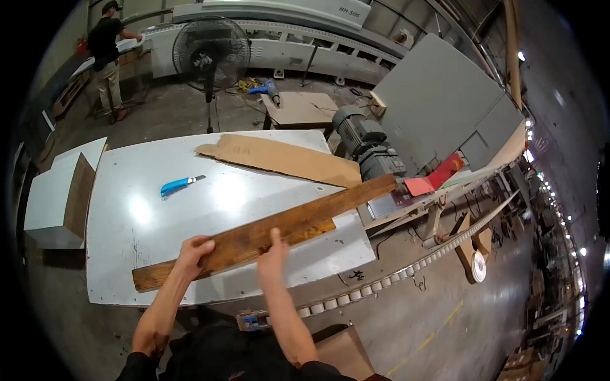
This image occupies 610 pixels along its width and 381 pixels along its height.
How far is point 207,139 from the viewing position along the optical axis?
2.510 feet

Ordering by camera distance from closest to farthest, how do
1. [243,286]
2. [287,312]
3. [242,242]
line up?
[287,312], [242,242], [243,286]

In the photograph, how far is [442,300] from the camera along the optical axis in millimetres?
1671

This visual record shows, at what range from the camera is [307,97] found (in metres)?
1.399

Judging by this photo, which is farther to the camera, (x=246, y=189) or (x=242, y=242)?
(x=246, y=189)

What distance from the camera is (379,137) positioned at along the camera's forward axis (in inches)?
41.11

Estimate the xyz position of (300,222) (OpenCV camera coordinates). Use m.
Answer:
(-0.037, 0.088, 0.558)

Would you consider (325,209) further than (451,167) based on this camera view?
No

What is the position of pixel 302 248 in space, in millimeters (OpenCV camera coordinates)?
(-39, 196, 662)

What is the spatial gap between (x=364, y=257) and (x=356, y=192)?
269 millimetres

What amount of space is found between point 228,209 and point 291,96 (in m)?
1.054

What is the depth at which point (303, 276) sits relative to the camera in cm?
61.2

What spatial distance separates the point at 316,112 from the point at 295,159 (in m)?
0.680

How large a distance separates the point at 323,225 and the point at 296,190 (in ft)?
0.605

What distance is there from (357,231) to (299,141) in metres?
0.495

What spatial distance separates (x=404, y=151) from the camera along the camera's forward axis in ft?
3.665

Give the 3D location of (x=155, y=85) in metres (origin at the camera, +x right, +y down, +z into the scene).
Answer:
(-2.343, -1.577, 1.887)

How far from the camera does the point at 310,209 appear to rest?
1.889 feet

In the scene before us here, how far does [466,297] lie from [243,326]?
9.926ft

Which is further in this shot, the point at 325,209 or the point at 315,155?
the point at 315,155

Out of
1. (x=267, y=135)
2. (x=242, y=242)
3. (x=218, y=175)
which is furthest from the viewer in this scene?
(x=267, y=135)

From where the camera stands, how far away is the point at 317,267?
2.118 feet

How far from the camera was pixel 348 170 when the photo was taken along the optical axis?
92.2 cm
